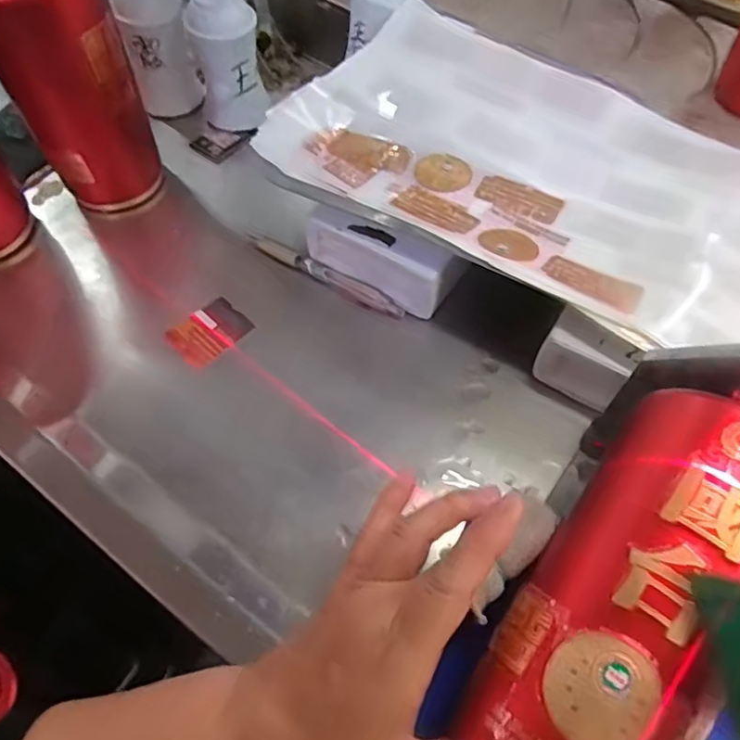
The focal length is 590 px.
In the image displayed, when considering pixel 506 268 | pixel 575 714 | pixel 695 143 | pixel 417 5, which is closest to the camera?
pixel 575 714

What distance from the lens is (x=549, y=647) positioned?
0.693 ft

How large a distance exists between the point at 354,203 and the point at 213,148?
18.6 centimetres

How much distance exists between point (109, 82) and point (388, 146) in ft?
0.639

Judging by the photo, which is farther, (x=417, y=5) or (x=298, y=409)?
(x=417, y=5)

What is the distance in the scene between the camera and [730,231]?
38.9 centimetres

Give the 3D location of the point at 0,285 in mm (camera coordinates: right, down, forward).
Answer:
(-278, -64, 463)

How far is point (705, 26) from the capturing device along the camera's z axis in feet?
1.854

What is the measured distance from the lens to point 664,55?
542mm

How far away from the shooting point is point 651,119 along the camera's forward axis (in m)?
0.440

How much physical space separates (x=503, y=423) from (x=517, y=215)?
0.144 metres

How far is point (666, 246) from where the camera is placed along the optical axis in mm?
384

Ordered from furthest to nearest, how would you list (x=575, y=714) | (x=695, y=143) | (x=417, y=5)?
(x=417, y=5)
(x=695, y=143)
(x=575, y=714)

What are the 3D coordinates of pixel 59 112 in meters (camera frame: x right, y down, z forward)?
(-0.211, -0.176, 0.420)

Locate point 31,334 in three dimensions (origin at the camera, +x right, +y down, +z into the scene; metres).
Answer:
(-0.270, -0.028, 0.489)

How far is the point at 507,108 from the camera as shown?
456mm

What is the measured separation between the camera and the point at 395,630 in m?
0.233

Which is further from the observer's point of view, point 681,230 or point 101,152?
point 101,152

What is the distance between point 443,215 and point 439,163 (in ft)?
0.174

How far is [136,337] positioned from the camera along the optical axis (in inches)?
19.88

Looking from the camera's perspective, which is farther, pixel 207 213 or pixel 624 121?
pixel 207 213

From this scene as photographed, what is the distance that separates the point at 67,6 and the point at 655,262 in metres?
0.393

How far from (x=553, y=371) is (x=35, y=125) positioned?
1.292ft
